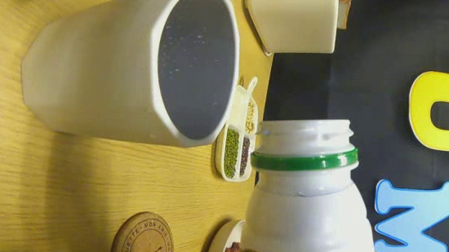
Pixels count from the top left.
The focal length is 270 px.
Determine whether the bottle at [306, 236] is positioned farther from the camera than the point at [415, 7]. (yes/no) No.
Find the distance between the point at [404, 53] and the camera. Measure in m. Around 0.615 m.
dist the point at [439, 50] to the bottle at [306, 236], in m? The distance is about 0.834 m.
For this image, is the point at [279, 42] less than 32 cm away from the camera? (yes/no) No.
